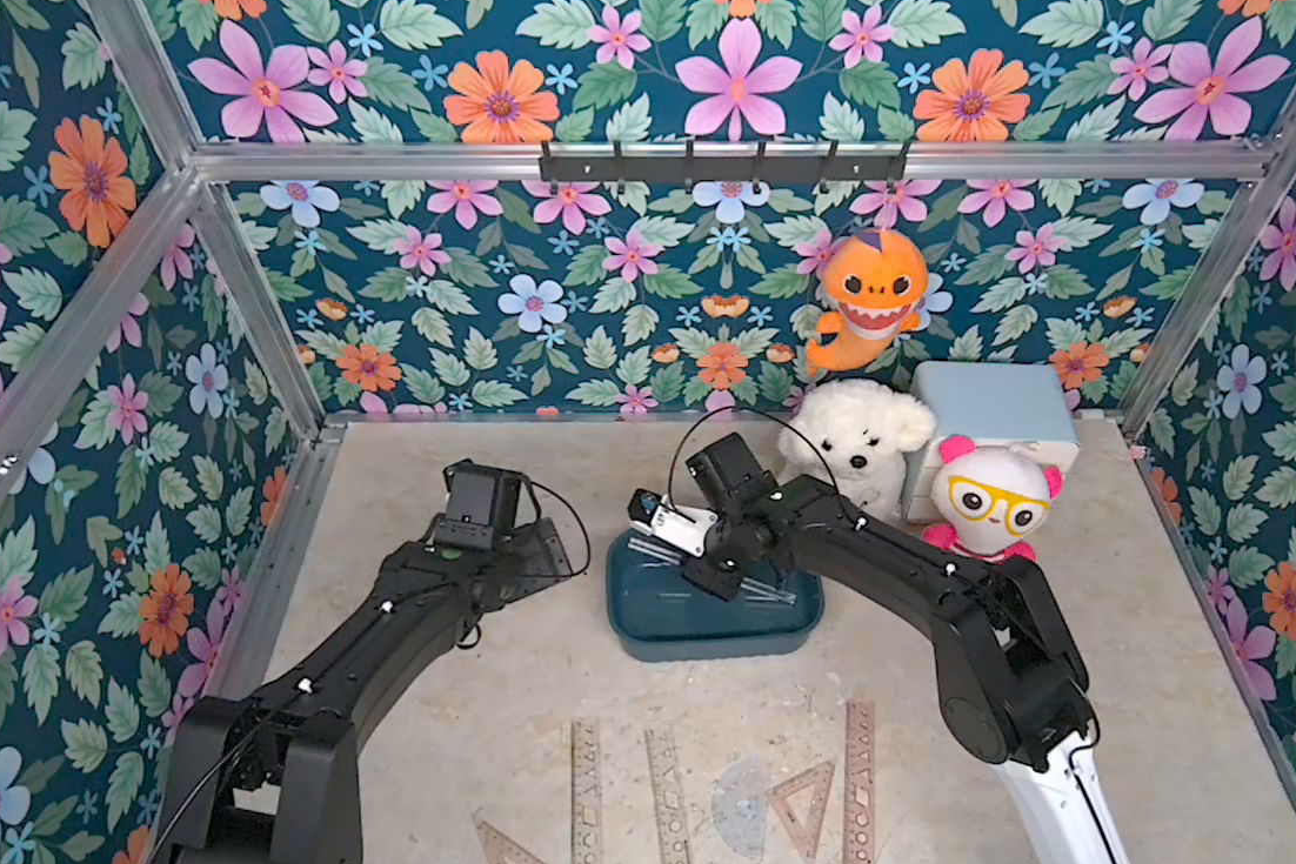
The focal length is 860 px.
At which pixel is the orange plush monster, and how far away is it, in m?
(876, 281), 0.986 m
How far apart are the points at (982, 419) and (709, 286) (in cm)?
37.7
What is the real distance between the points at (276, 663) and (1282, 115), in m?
1.261
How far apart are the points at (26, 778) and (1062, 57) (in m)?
1.197
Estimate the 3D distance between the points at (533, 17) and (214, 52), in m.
0.327
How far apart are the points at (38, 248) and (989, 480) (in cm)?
95.2
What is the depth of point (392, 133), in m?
0.941
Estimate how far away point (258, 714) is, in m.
0.479
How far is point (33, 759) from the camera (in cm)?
76.6
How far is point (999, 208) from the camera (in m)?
1.025
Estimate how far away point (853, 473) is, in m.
0.980
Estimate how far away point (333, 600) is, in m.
1.043
